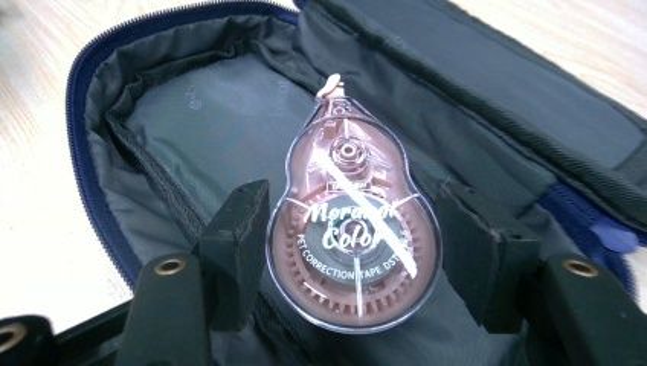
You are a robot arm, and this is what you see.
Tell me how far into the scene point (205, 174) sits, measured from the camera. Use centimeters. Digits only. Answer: 15.3
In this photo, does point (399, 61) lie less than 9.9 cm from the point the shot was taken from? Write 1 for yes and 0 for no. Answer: 0
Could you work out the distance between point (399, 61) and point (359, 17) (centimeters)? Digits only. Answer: 3.4
